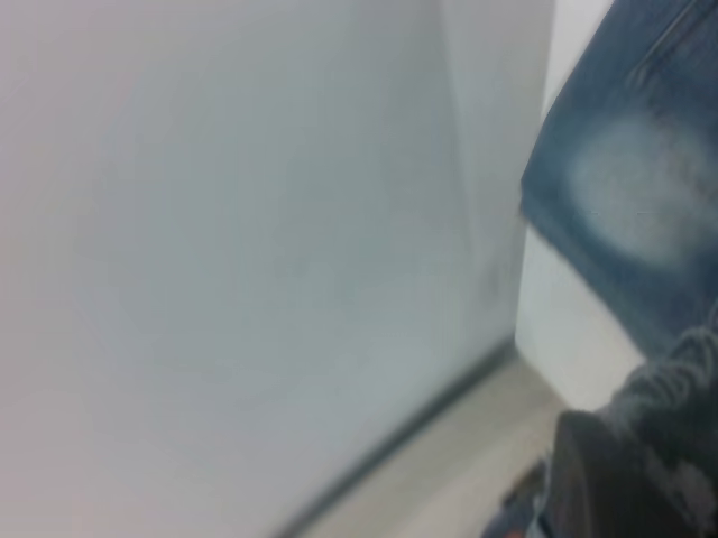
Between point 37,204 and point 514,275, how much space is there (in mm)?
564

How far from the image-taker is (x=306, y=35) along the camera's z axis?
1.161ft

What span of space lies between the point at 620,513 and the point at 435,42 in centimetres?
37.4

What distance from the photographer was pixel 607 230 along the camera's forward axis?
1.619ft

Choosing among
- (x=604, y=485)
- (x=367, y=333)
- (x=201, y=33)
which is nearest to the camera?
(x=604, y=485)

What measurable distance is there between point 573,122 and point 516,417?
716 mm

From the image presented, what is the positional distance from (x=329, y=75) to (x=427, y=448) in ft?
2.617

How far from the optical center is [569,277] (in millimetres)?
632

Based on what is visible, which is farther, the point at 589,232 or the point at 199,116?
the point at 589,232

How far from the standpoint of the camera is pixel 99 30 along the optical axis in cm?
29.1

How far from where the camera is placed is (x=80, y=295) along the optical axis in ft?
1.327

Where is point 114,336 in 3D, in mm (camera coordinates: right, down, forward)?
(-157, 41, 452)

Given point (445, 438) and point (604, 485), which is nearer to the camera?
point (604, 485)

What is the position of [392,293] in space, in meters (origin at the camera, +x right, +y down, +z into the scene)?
(0.037, 0.017, 0.649)

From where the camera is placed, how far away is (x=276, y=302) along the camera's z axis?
538 millimetres

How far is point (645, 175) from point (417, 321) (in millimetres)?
357

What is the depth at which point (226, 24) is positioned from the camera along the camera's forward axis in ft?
1.057

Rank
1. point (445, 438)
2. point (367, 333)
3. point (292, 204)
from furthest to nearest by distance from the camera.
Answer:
point (445, 438), point (367, 333), point (292, 204)

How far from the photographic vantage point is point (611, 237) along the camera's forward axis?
0.493 metres

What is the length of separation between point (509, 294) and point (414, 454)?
372mm

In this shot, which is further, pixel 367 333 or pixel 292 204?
pixel 367 333

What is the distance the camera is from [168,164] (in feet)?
1.205

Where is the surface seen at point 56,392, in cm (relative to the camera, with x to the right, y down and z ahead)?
(-19.8, 7.9, 46.0)
